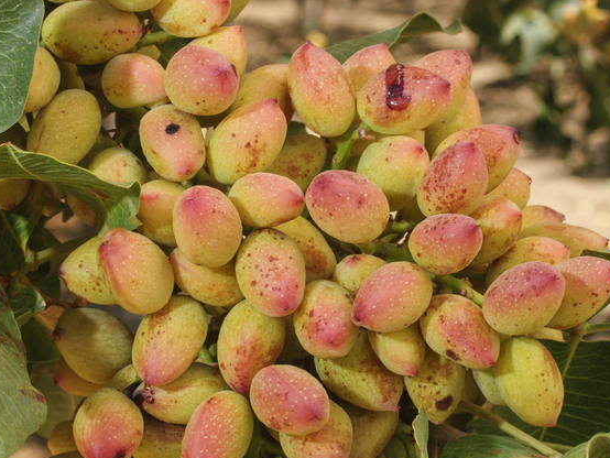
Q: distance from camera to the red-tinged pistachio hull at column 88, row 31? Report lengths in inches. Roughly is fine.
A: 13
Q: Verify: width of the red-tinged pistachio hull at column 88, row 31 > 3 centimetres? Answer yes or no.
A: No
